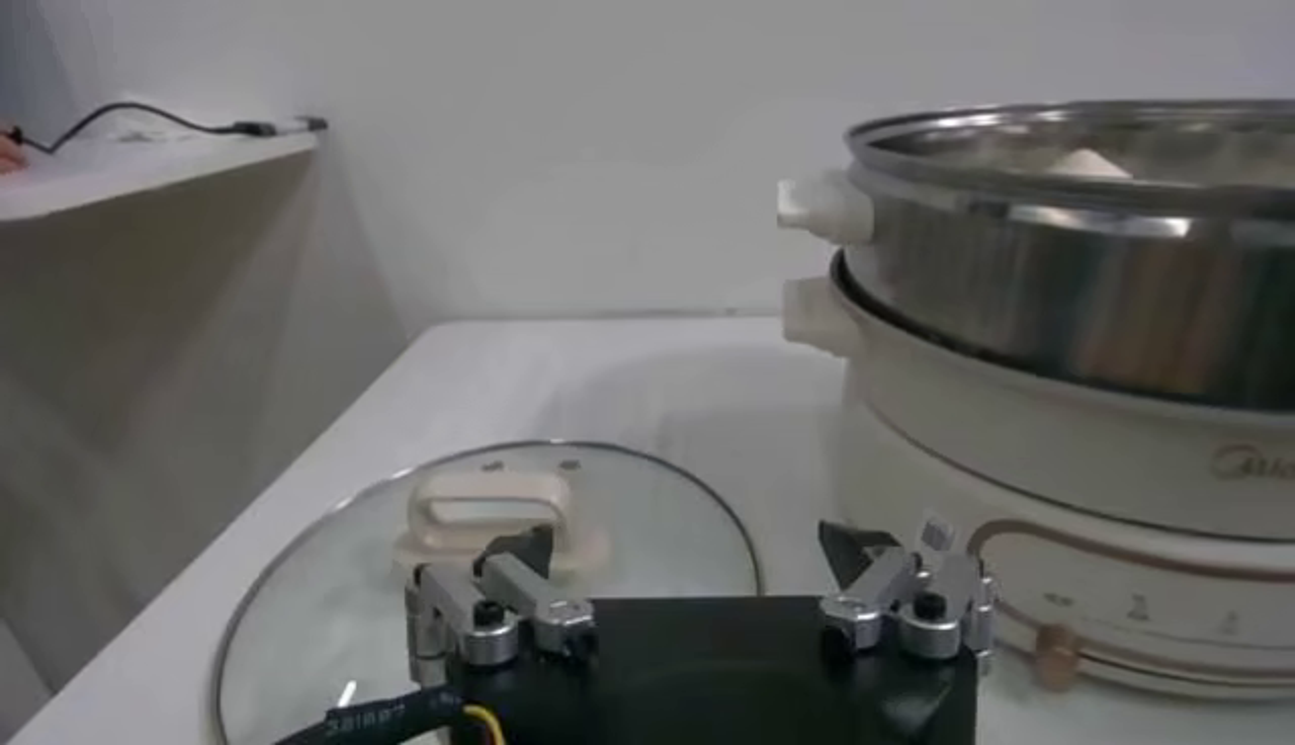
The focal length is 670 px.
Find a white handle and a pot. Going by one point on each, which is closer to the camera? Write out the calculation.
White handle: at (824, 207), depth ≈ 31.7 cm
Pot: at (1067, 235), depth ≈ 22.4 cm
Depths: 22.4 < 31.7
Answer: pot
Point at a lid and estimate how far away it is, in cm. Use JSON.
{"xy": [312, 644], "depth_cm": 34.3}
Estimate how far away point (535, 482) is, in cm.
34.6
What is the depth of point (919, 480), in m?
0.32
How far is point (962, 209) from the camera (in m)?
0.25
